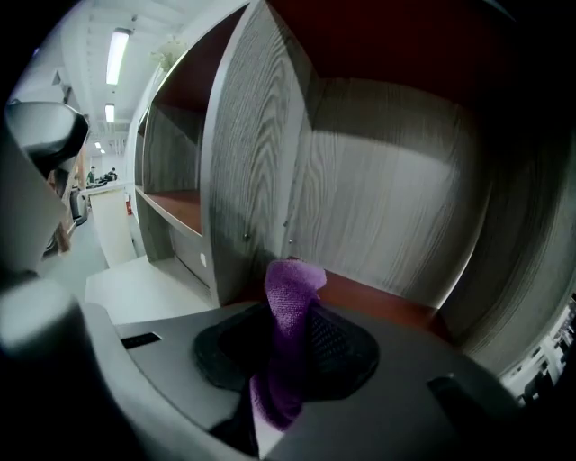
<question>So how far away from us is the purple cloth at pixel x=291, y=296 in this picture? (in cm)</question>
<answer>9.1</answer>
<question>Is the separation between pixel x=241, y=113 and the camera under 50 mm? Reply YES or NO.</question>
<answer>NO</answer>
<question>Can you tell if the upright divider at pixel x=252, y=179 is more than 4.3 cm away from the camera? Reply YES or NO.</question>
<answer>YES</answer>
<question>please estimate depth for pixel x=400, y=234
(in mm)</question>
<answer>138</answer>
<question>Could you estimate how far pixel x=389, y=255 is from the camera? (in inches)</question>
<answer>5.9</answer>
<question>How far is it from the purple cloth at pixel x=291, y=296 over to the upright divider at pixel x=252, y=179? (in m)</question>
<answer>0.090</answer>
